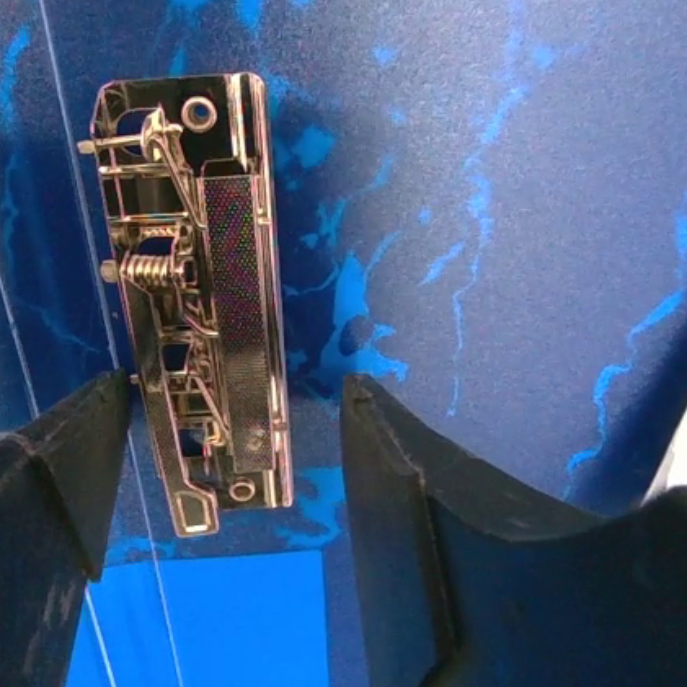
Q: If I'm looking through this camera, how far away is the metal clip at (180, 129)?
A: 4.6 in.
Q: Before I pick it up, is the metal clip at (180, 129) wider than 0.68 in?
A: Yep.
